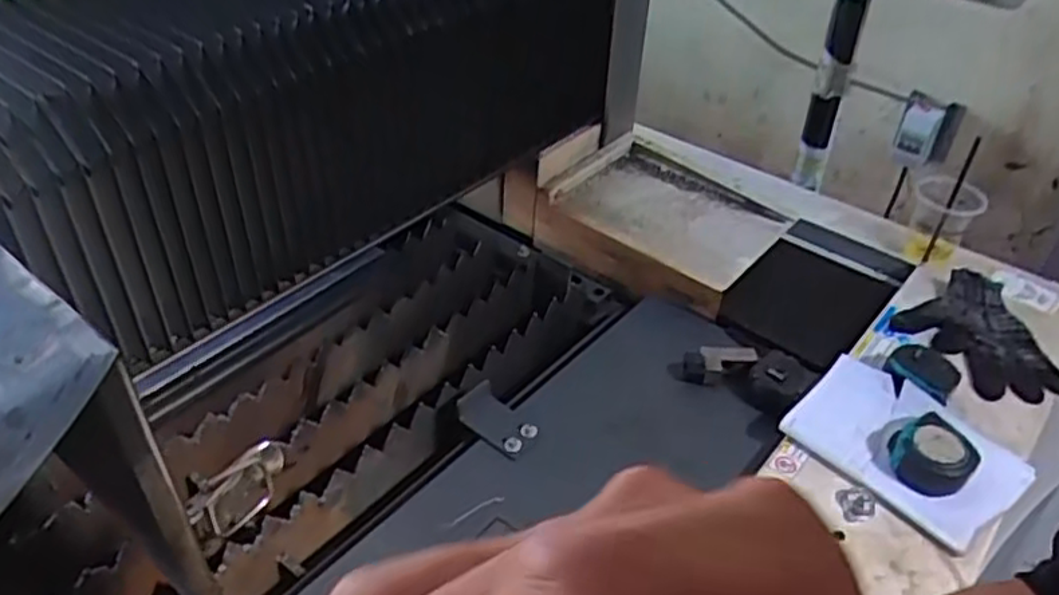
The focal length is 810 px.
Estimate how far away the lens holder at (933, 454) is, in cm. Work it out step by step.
Endpoints: (895, 431), (962, 487)
Actual size ≈ 8.7 cm
Size in the image = sqrt((962 - 895)^2 + (487 - 431)^2) = 87 px
Distance = focal length * actual size / size in the image = 810 * 8.7 / 87 = 81.0 cm
